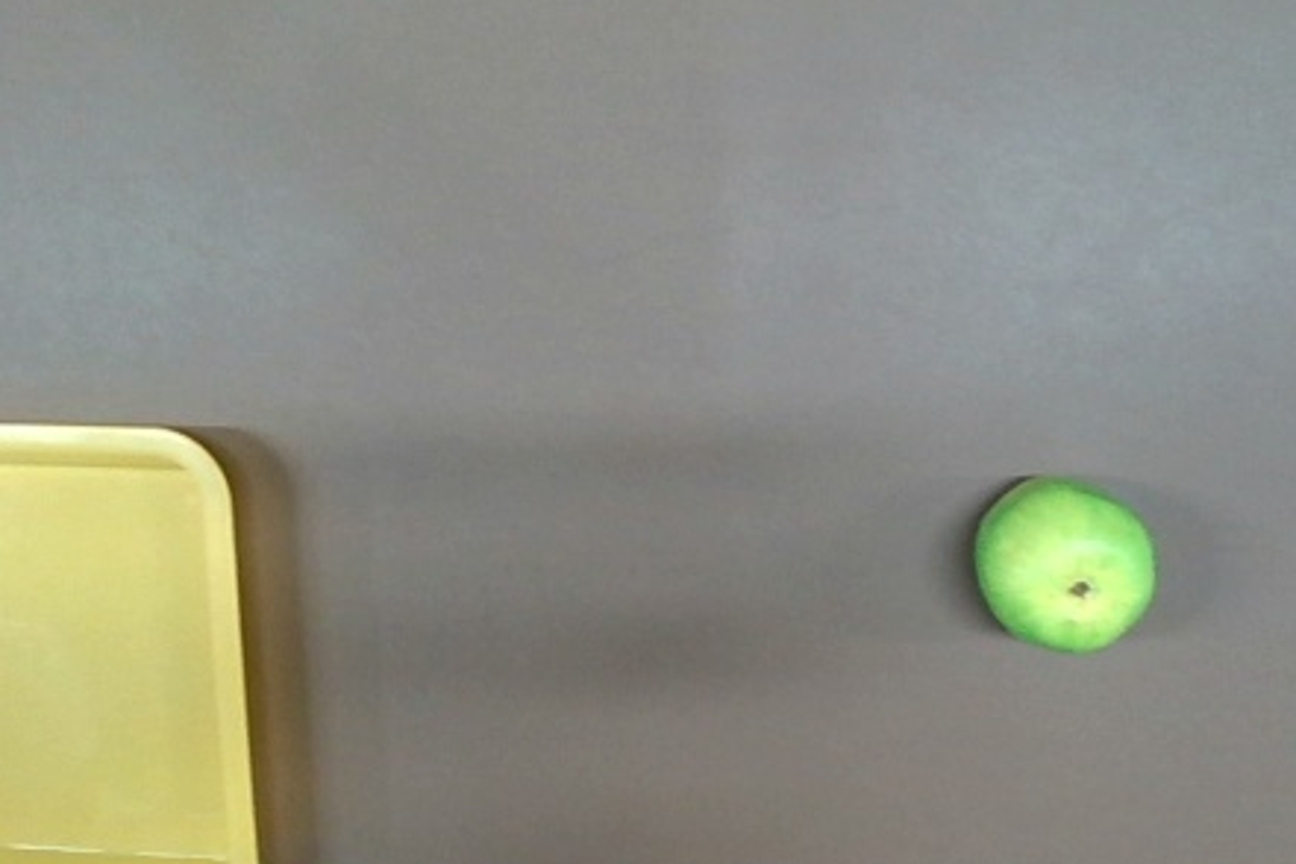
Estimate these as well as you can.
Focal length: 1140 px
Q: The tray — depth (mm)?
A: 607 millimetres
Q: open gripper how much for the green apple (mm)?
A: 76 millimetres
Q: How far apart are the green apple @ <1062, 556> and the tray @ <48, 706> in real space, point to point (mm)?
A: 537 millimetres
